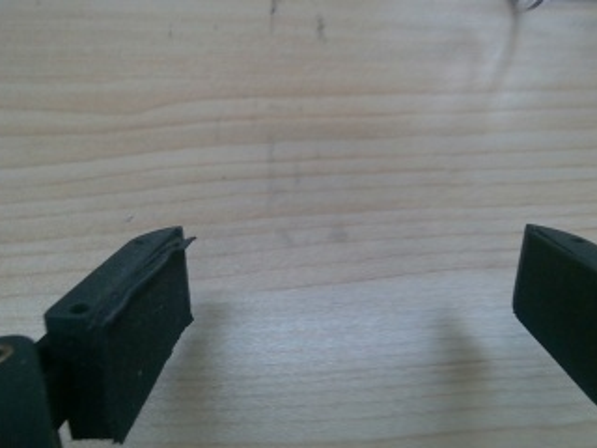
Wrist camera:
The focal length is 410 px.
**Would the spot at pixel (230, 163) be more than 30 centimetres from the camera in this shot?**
no

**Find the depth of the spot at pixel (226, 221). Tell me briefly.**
Somewhere near 12.9 centimetres.

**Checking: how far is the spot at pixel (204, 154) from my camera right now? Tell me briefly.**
Looks like 14.1 centimetres.

